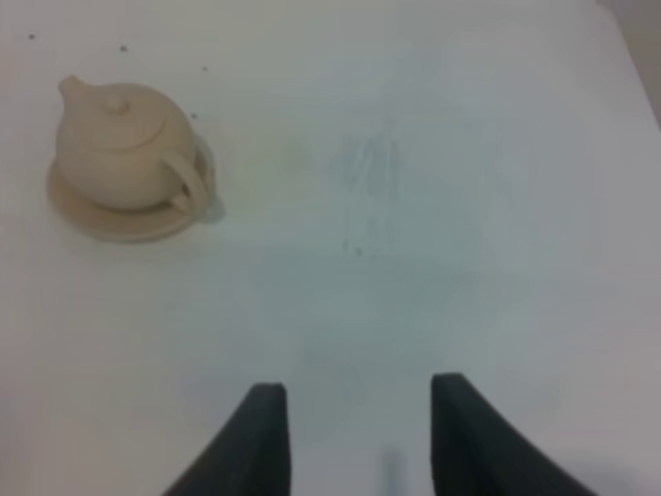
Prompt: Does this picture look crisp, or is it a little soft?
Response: It looks a little soft, with the fine details slightly blurred.

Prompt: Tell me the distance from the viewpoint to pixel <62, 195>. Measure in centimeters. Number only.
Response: 43.2

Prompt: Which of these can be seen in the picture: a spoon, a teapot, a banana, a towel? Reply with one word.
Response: Teapot

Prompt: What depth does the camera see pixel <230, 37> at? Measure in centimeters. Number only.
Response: 56.9

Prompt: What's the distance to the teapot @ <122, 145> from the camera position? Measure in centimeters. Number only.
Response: 39.8

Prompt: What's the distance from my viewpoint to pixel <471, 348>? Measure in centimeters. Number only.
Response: 41.5

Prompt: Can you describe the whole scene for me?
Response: A beige pot with a spout, a handle and a knobbed lid sits on a matching round base toward the upper left of a pale, smooth surface. Two dark gripper fingers reach in from the bottom edge, and there are a few small dark marks and faint reflections on the surface.

